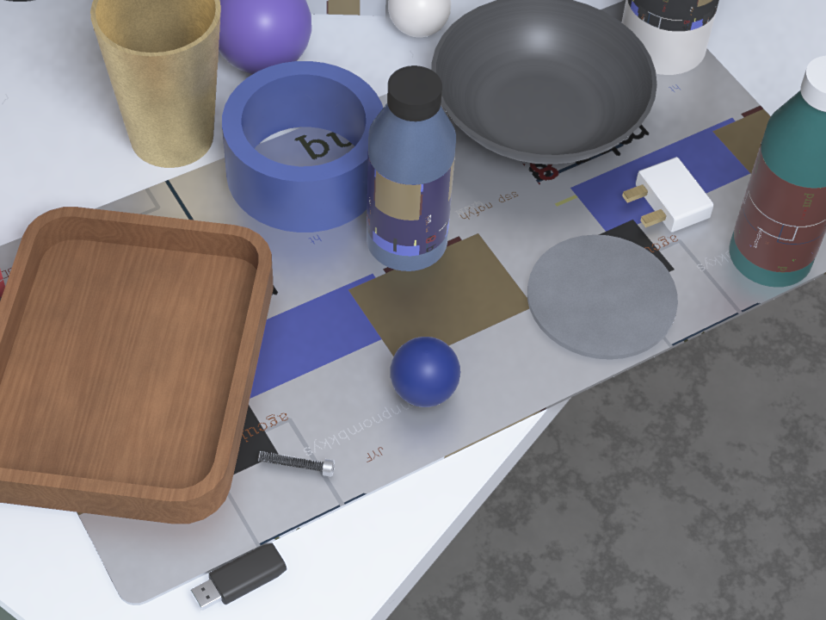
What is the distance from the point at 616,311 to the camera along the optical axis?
94.6 cm

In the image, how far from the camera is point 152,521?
0.857 metres

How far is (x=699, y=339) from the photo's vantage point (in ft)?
6.697

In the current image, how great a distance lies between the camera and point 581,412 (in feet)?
6.460

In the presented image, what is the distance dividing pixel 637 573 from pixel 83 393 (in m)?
1.075

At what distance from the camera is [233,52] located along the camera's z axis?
1.022 metres

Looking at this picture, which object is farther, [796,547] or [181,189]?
[796,547]

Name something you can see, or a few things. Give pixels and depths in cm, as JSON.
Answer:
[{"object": "charger", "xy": [670, 195], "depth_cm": 98.7}]

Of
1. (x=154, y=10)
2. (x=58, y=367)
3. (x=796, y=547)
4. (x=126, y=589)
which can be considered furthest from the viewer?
(x=796, y=547)

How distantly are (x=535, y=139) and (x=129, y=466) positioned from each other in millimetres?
342

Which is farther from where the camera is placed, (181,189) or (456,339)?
(181,189)

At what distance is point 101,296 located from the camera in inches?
37.02

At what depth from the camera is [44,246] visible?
95.4 cm

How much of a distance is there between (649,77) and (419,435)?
0.293m

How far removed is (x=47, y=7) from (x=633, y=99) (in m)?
0.405

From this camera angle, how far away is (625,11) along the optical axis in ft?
3.486

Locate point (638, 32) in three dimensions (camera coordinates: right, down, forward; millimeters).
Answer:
(149, -184, 1051)

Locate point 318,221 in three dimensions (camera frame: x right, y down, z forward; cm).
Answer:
(-5.8, -5.4, 97.1)
